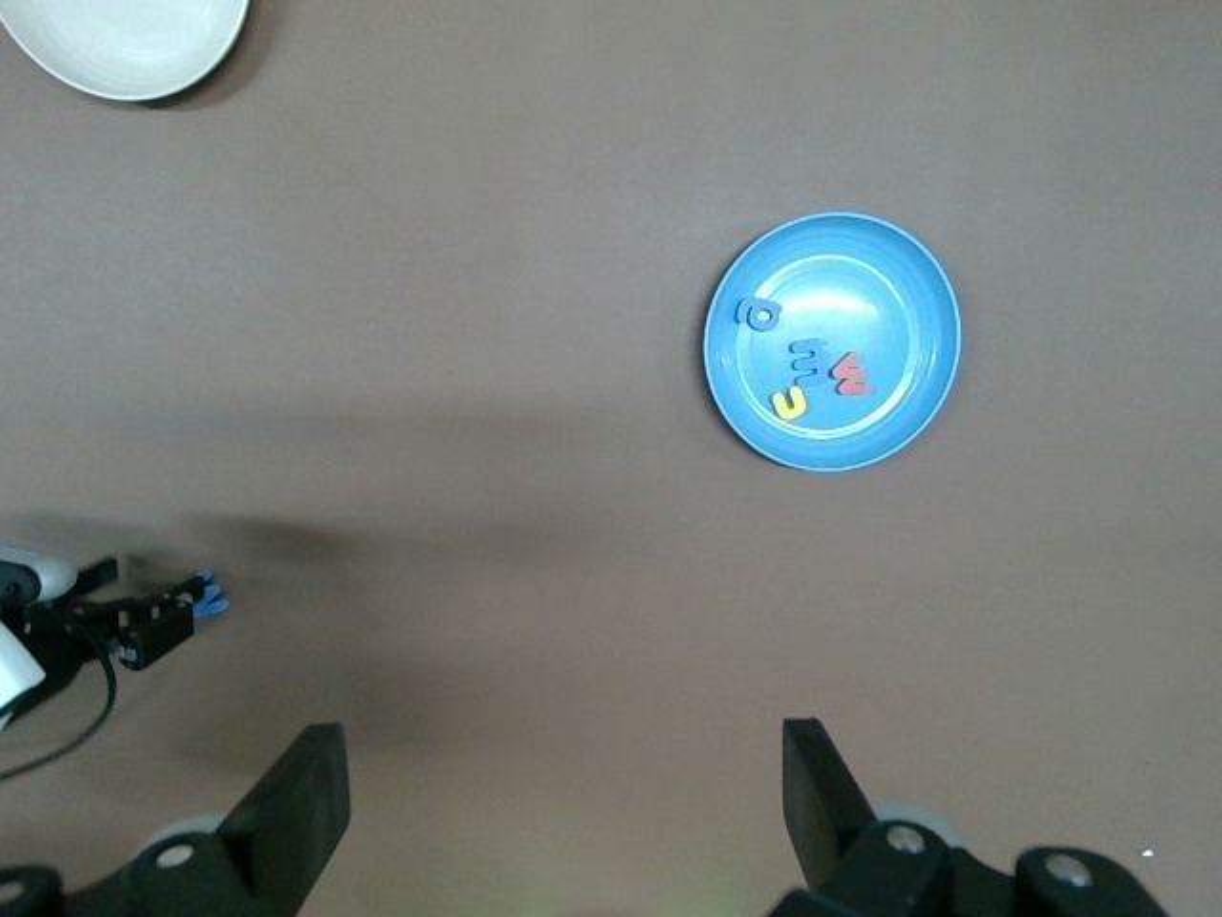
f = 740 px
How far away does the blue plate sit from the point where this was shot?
58.3 cm, roughly.
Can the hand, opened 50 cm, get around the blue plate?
yes
